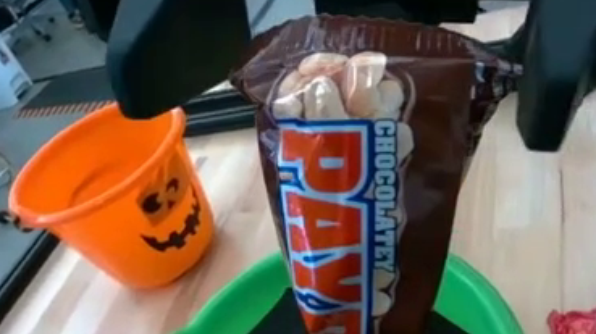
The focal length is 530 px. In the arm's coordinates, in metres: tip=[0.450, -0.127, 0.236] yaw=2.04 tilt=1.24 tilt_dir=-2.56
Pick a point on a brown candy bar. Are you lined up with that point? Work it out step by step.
Brown candy bar: at (344, 199)
Going straight down, the gripper lands at: (345, 310)
Error right in the image ≈ 0.008 m
Error up in the image ≈ -0.015 m (measured parallel to the ground, though from here the point appears above the landing spot)
Image right, in the arm's axes = (cos(yaw), sin(yaw)) = (cos(2.04), sin(2.04)) = (-0.452, 0.892)
Image up, in the arm's axes = (-sin(yaw), cos(yaw)) = (-0.892, -0.452)
Move = error right × image right + error up × image up = 0.008 × (-0.452, 0.892) + (-0.015) × (-0.892, -0.452) = (0.010, 0.014) m
Goal = tip + move = (0.450, -0.127) + (0.010, 0.014) = (0.460, -0.113) m
Length of the move = √(0.010² + 0.014²) = 0.017 m
Lined up (within 0.02 m)? 0.017 < 0.02, so yes
